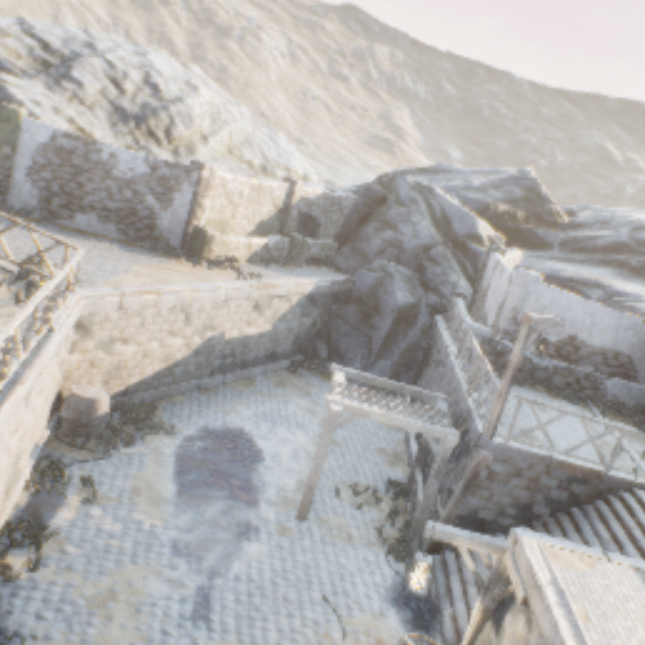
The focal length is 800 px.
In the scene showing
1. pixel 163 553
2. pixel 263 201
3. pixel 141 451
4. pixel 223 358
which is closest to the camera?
pixel 163 553

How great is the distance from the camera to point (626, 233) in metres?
37.6

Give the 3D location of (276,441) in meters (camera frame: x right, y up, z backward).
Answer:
(-1.21, -3.46, -23.25)

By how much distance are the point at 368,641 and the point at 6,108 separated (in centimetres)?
2012

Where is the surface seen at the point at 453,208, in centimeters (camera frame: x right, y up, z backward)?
(587, 490, -3457)

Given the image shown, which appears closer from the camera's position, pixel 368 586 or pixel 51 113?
pixel 368 586

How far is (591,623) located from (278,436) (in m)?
13.7

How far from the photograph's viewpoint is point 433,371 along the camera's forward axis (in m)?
27.6

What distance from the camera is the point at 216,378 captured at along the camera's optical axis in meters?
26.3

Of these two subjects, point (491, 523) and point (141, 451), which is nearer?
point (491, 523)

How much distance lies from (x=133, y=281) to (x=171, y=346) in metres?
2.16

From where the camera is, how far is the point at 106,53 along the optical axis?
37384 millimetres

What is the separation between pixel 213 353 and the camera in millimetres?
25822

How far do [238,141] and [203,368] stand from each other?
1775cm

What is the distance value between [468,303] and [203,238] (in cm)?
1078

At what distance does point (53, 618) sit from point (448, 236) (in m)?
24.0

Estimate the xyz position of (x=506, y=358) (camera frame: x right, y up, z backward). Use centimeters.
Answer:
(583, -116, -2445)

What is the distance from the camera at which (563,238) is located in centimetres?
3927

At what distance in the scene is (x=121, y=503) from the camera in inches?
694

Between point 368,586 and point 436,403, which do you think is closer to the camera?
point 368,586

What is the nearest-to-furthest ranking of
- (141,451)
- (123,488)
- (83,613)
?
1. (83,613)
2. (123,488)
3. (141,451)

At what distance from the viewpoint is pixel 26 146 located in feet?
88.4

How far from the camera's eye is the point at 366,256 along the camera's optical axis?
3392 cm
